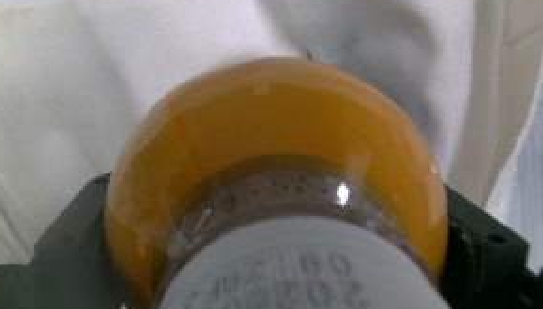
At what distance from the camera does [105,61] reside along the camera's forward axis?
177 mm

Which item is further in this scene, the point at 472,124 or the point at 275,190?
the point at 472,124

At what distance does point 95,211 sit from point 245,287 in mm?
46

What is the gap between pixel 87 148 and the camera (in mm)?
178

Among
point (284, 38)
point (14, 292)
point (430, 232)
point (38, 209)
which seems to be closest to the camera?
point (14, 292)

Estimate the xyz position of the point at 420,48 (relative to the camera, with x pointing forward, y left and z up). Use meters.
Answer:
(0.121, -0.041, 0.029)

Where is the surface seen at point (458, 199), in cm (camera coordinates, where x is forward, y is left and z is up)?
(10.8, -4.6, -1.1)

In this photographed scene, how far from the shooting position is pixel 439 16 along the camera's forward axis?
11.6 cm

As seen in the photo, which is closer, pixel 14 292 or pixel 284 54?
pixel 14 292

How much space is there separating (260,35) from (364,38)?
0.057 metres

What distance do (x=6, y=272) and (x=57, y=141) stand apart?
118 mm

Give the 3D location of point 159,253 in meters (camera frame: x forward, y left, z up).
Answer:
(0.072, 0.020, -0.018)

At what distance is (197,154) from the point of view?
0.071 metres

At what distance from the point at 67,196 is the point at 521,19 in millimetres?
155

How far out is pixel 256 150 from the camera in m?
0.071

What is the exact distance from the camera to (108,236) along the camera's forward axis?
77 mm

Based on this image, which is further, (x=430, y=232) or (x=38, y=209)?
(x=38, y=209)

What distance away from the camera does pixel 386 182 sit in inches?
3.02

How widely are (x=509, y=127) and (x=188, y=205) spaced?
0.088 m

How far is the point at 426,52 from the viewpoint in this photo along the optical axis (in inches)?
4.74

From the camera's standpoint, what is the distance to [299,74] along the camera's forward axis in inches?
3.00

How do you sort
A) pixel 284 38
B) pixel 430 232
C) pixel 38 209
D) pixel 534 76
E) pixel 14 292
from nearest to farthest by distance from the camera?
1. pixel 14 292
2. pixel 430 232
3. pixel 534 76
4. pixel 38 209
5. pixel 284 38
